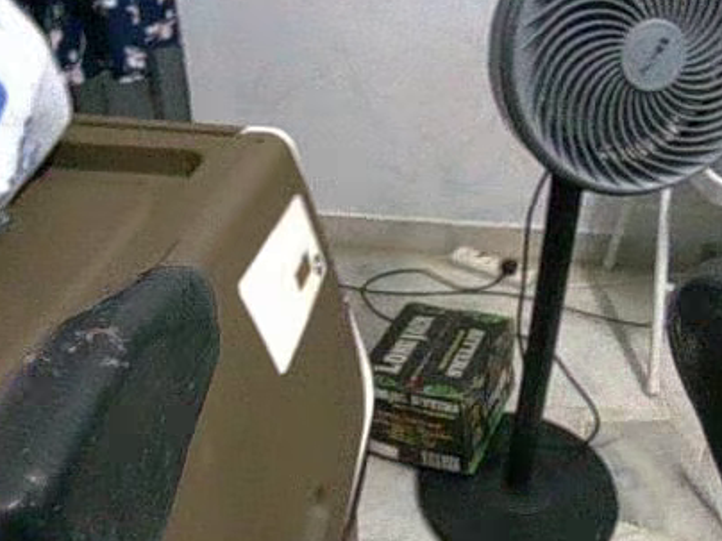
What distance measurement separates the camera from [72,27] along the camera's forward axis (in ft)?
3.112

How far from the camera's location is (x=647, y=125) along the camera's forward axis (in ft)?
2.141

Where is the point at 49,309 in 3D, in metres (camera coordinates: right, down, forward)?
(-0.114, 0.014, 0.271)

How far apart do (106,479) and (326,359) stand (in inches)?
13.49

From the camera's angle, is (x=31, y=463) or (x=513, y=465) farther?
(x=513, y=465)

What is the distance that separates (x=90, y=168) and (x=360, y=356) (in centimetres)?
19.8

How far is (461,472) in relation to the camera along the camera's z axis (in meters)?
1.032

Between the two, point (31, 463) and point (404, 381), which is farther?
point (404, 381)

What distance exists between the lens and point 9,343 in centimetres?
25.6

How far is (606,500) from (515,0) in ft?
2.328

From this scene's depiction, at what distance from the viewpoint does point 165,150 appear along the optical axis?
1.251ft

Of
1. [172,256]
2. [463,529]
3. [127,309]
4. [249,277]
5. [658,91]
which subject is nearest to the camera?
[127,309]

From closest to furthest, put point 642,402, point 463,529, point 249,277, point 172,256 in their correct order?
point 172,256, point 249,277, point 463,529, point 642,402

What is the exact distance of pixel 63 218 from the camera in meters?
0.338

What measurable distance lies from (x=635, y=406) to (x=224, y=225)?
40.29 inches

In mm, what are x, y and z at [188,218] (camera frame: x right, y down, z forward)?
(-71, -21, 303)

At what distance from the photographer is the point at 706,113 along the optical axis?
2.136ft

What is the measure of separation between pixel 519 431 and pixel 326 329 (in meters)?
0.632

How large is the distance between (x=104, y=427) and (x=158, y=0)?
121.1 cm

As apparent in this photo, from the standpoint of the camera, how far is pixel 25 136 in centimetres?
34.9

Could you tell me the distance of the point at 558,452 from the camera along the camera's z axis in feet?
3.517

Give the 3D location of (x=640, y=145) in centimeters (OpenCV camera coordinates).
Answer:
(25.9, -11.6, 65.8)

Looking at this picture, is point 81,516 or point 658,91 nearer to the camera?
point 81,516
